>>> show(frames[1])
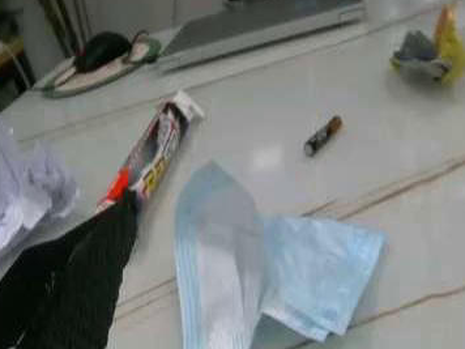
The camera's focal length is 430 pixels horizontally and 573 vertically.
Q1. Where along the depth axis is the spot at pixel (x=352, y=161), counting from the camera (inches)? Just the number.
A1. 12.8

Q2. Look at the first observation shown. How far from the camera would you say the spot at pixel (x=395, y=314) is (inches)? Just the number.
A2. 8.2

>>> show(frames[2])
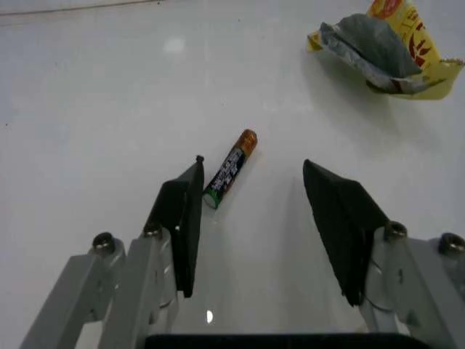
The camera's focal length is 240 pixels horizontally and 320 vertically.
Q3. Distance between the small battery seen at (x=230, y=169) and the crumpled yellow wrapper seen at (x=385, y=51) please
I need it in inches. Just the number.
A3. 4.7

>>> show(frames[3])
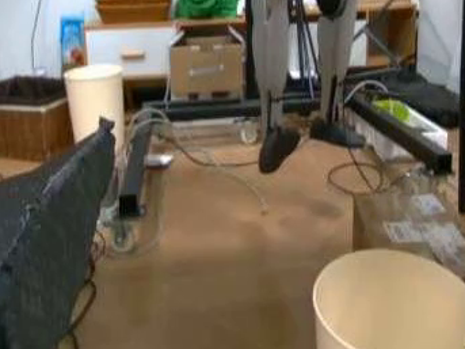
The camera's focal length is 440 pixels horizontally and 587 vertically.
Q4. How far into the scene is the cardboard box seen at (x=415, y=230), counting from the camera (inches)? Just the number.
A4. 33.4

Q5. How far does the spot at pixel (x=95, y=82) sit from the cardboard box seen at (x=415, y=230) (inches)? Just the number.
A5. 54.3

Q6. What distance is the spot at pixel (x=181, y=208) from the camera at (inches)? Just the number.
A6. 59.2

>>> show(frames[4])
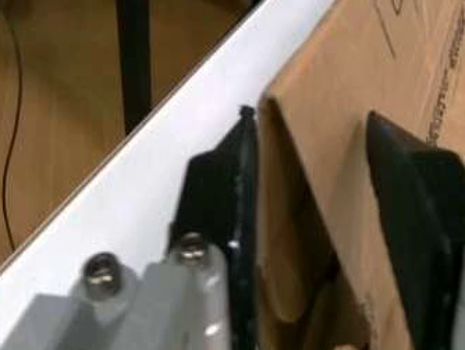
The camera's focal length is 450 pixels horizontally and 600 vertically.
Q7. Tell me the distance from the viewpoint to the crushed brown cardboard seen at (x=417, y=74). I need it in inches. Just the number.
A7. 6.8

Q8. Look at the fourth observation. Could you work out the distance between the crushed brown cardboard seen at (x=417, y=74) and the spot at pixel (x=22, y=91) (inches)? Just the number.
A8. 55.6

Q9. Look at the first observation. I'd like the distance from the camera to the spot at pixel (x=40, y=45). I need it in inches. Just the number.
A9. 105.8

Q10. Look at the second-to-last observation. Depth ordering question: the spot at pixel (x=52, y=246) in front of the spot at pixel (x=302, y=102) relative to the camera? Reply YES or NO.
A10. YES

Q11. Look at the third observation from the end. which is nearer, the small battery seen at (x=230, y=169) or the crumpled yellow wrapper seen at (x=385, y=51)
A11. small battery

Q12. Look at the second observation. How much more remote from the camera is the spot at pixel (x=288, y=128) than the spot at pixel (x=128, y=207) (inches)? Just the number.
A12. 1.2

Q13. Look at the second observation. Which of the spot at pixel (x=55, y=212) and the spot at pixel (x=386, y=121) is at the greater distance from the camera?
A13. spot at pixel (x=386, y=121)

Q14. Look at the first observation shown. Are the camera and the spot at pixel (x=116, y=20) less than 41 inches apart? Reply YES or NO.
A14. NO

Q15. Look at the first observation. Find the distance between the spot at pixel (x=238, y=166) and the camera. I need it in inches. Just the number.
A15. 14.6

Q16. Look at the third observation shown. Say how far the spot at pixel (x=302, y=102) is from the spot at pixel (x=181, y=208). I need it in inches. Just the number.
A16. 30.4

